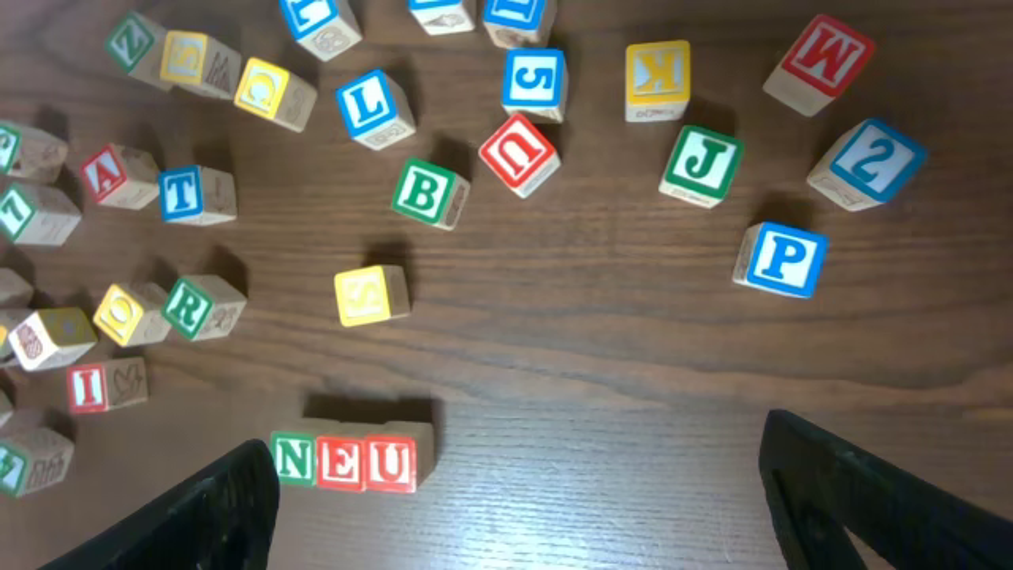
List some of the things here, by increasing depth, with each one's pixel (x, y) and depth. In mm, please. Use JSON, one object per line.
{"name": "wooden letter block", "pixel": [872, 162], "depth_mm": 231}
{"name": "wooden letter block", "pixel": [828, 56], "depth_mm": 234}
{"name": "wooden letter block", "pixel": [776, 258], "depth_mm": 240}
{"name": "wooden letter block", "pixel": [703, 163], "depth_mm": 246}
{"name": "wooden letter block", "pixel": [659, 76], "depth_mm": 250}
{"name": "wooden letter block", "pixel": [516, 152], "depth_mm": 266}
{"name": "wooden letter block", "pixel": [428, 193], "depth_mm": 277}
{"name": "wooden letter block", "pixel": [377, 114], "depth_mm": 282}
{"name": "wooden letter block", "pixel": [274, 94], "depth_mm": 296}
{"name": "wooden letter block", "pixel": [200, 64], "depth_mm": 307}
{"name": "wooden letter block", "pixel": [200, 307], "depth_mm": 308}
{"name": "wooden letter block", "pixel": [190, 195], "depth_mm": 309}
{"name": "wooden letter block", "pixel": [136, 45], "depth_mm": 317}
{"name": "wooden letter block", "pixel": [130, 315], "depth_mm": 319}
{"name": "wooden letter block", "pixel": [114, 383], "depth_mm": 331}
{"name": "wooden letter block", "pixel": [29, 214], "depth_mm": 336}

